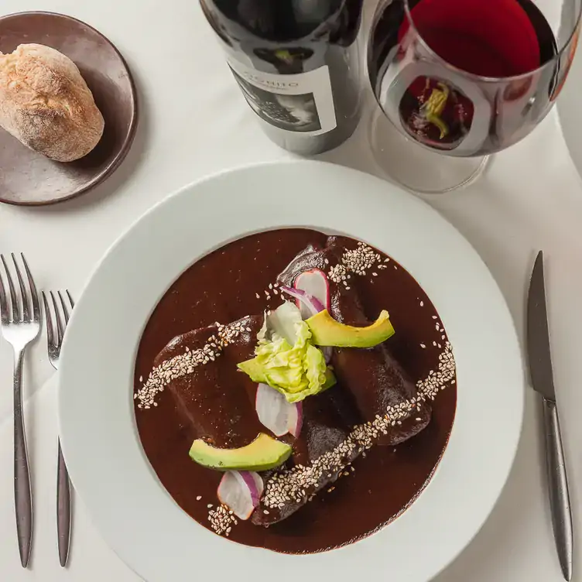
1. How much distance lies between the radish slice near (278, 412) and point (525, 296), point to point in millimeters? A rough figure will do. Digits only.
175
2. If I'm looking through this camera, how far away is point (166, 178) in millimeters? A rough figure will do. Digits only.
620
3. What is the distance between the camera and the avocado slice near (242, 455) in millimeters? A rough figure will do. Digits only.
574
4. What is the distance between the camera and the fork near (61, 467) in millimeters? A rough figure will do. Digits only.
611
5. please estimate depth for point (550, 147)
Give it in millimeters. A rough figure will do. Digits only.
602
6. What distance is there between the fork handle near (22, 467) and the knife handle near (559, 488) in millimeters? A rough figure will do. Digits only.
345
